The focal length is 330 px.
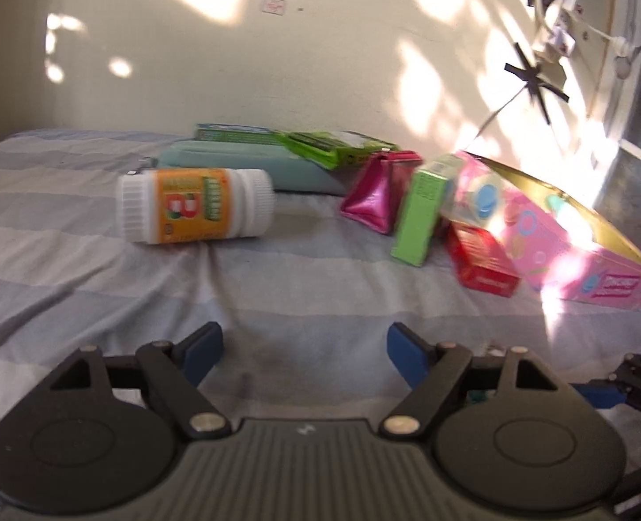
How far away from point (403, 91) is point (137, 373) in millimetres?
531

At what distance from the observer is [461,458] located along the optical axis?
4.9 centimetres

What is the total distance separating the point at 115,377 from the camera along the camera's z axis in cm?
8.2

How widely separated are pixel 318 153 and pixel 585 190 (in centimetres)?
74.7

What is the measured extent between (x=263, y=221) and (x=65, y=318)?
0.146m

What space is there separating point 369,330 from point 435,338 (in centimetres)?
4.6

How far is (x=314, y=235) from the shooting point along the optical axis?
0.271m

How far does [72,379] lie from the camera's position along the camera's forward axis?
6.8 cm

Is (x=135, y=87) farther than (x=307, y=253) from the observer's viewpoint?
Yes

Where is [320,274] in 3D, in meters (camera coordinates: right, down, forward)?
(0.000, 0.010, 0.230)

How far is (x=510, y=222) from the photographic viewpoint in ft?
1.116

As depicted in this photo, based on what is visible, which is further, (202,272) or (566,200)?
(566,200)

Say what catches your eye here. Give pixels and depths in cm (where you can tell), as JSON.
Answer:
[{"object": "small white sticker", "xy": [273, 6], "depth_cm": 35.9}, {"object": "cream plaster wall", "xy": [311, 77], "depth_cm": 43.8}, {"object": "grey-and-blue striped bedsheet", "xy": [69, 285], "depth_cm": 15.6}, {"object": "white power strip", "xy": [561, 40]}]

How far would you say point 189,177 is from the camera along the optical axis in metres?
0.198

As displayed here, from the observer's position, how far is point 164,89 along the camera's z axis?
1.305 ft

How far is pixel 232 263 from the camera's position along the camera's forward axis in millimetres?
217

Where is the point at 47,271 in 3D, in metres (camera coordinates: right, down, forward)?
(-0.175, 0.008, 0.159)

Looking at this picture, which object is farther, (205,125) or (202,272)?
(205,125)
